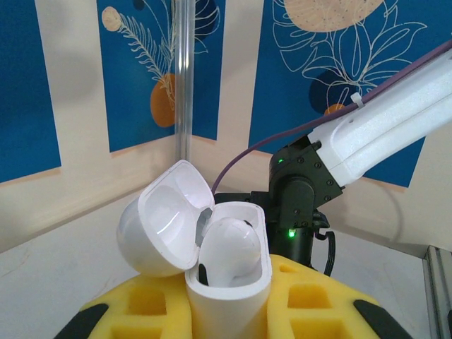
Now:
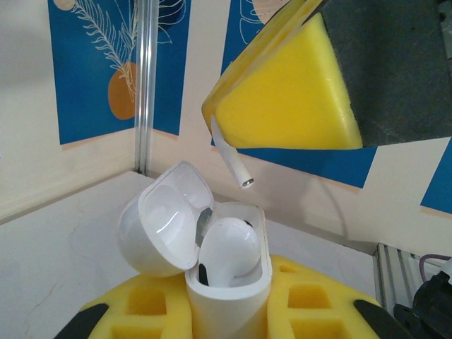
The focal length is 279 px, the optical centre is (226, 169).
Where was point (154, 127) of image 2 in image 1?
[193, 133]
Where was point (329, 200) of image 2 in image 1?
[372, 201]
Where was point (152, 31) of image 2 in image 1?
[189, 42]
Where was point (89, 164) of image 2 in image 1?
[135, 170]
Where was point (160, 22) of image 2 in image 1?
[196, 34]
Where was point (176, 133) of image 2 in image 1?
[214, 138]
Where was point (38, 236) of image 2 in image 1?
[93, 235]
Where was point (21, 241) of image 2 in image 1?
[79, 240]
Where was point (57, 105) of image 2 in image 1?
[107, 117]
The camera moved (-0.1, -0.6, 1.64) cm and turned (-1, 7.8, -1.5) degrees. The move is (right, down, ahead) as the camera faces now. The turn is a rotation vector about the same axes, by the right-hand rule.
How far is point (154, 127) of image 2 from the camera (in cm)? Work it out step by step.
In image 1: (193, 133)
Lens distortion: small
Corrected for the turn = (193, 133) rotated by (1, -7.8, 1.5) degrees = (155, 126)
Disparity in x = 155 − 154 = 1 px, too small to triangulate
Depth ≈ 87.8 cm
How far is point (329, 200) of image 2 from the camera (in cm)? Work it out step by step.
In image 1: (372, 201)
Lens distortion: small
Corrected for the turn = (372, 201) rotated by (1, -7.8, 1.5) degrees = (326, 197)
Disparity in x = 326 − 329 = -3 px, too small to triangulate
Depth ≈ 71.1 cm
